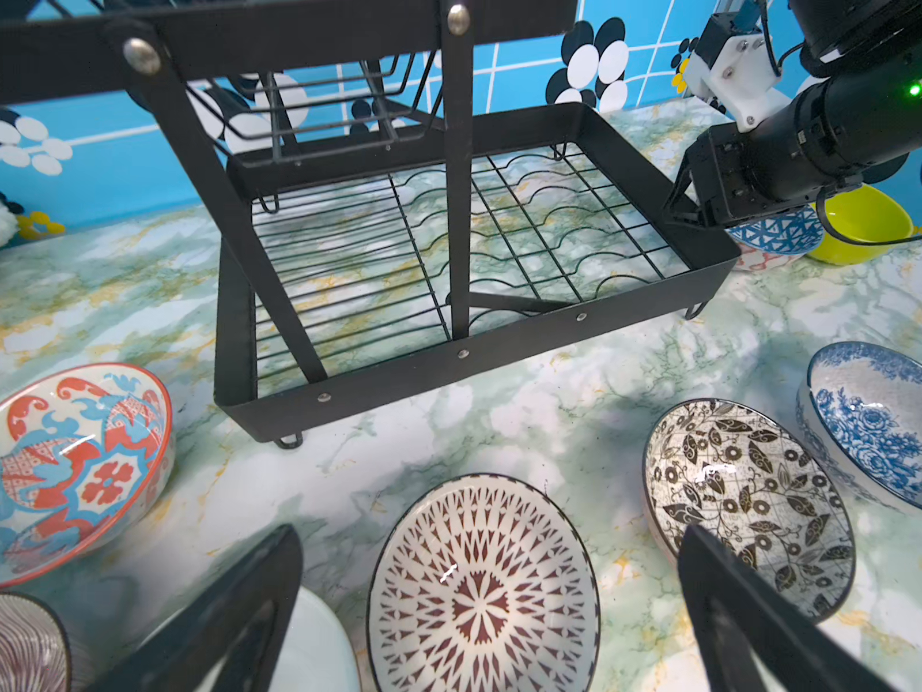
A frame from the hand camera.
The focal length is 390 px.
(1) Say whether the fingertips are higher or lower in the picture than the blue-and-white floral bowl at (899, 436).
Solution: Lower.
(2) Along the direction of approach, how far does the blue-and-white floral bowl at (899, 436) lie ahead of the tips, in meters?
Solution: ~0.170 meters.
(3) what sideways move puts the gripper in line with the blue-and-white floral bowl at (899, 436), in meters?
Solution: 0.326 meters to the right.
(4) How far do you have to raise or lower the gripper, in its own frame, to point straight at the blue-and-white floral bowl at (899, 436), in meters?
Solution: 0.121 meters down.
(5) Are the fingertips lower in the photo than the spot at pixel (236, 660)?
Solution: No.
